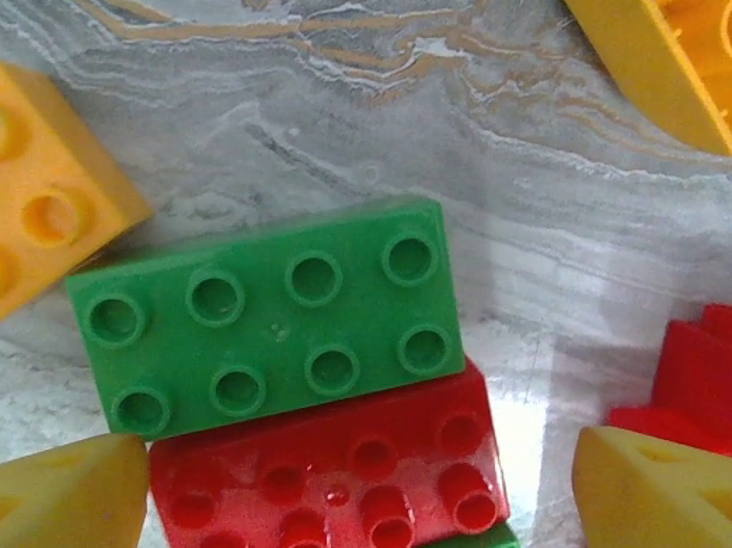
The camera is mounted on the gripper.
Q1. Given the gripper's current pointing direction, how far ahead of the fingertips is the orange-yellow brick located at [11, 194], in centimetres? A rough figure will do. Write numbers in words.
A1. one centimetre

Q2. Estimate how far from the lens the green lego located at [211, 331] is. I need it in centimetres. A rough figure will do. Write numbers in words.
A2. nine centimetres

Q3. Sideways adjustment for the red lego located at [292, 498], in centimetres? A rough figure will do. Write numbers in words.
A3. left: one centimetre

Q4. Work out whether, in its camera frame, the gripper shifts up or down to point straight at the green lego located at [211, 331].
A4. up

Q5. From the jaws, how far left or right is the orange-yellow brick located at [11, 194], in centimetres? A rough figure will do. Write numbers in words.
A5. left: five centimetres

